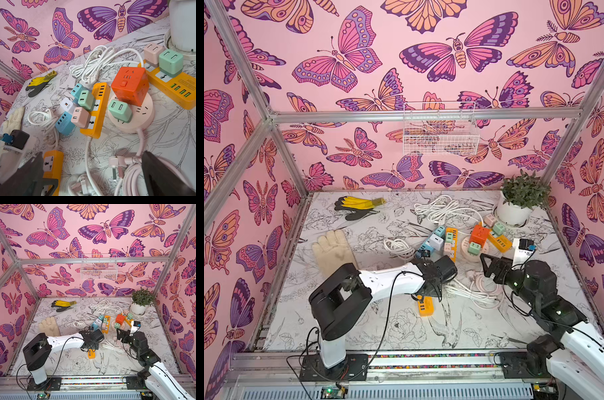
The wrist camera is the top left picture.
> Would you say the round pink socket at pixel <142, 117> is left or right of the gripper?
Right
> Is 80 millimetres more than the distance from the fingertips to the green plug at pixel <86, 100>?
No
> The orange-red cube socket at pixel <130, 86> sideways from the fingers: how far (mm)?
Right 75 millimetres
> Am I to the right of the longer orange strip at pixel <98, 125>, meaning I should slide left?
No
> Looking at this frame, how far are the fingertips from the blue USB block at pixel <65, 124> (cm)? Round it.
27 centimetres
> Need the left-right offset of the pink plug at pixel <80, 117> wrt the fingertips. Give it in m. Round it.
Left 0.03 metres
